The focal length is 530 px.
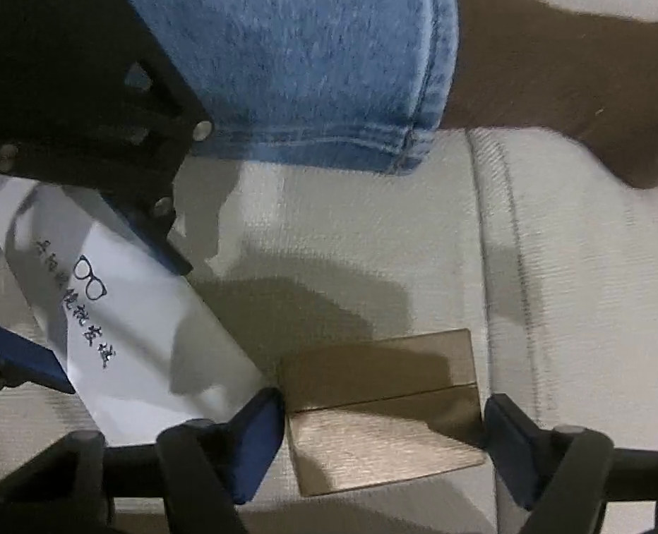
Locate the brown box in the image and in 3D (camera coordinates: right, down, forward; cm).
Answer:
[389, 410], at (1.4, 3.5, 12.6)

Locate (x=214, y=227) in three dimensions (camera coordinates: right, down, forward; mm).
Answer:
(-55, -19, 251)

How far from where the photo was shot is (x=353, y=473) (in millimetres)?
124

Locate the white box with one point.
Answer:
(114,318)

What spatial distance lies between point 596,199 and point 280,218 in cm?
16.4

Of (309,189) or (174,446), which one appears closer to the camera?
(174,446)

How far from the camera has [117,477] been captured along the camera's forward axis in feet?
0.27

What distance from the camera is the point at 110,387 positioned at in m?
0.17

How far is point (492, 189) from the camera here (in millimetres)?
254

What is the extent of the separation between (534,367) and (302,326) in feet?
0.36

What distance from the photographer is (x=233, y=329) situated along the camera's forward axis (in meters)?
0.24

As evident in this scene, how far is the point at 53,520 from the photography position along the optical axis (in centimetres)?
5.9

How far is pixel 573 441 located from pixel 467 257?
165 millimetres

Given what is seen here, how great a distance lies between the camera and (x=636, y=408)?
0.731 ft

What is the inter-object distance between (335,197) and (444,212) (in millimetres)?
53

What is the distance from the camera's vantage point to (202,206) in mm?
253

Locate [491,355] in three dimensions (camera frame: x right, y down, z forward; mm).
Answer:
(74, 41, 233)

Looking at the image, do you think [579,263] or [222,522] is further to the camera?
[579,263]

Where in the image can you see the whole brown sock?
(608, 85)

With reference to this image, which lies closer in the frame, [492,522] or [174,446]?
[174,446]
